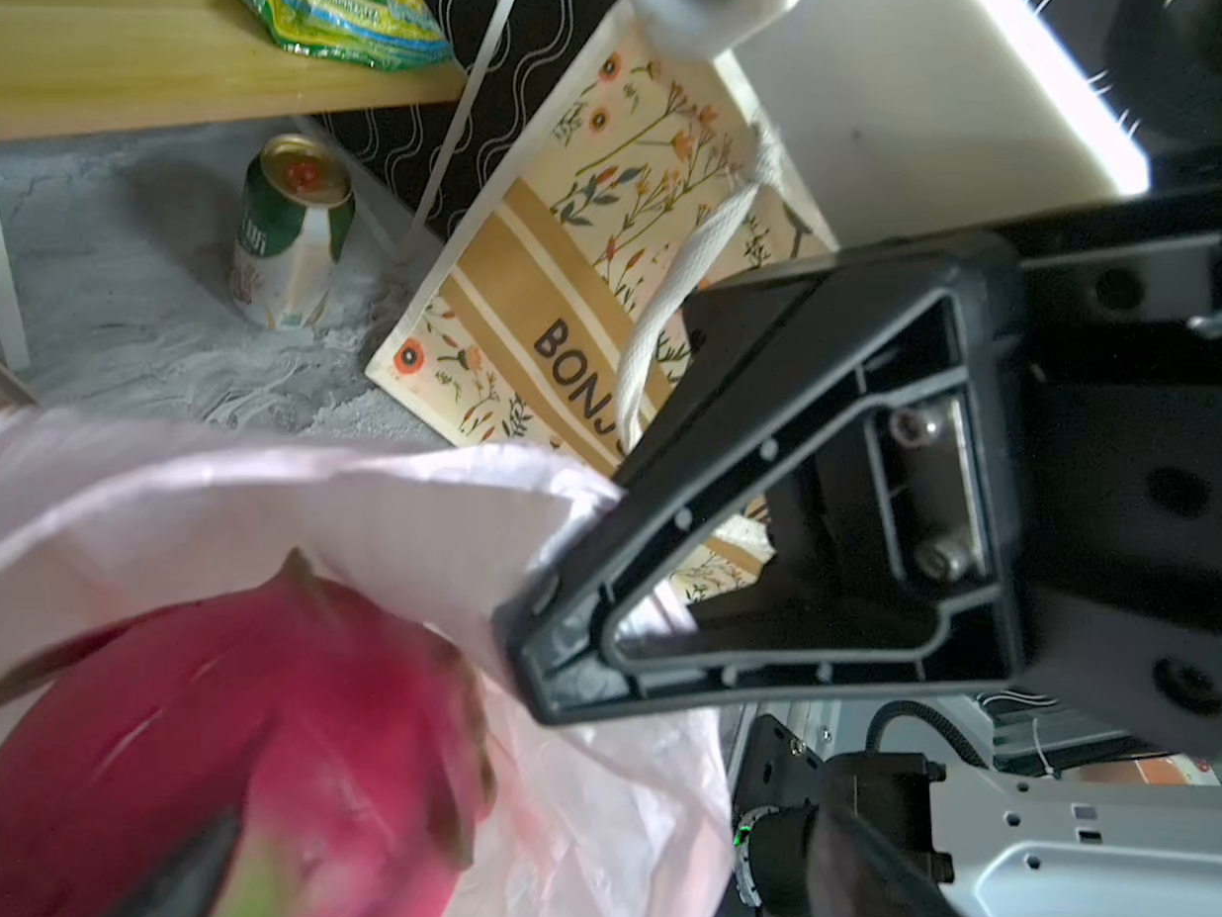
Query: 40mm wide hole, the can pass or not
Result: no
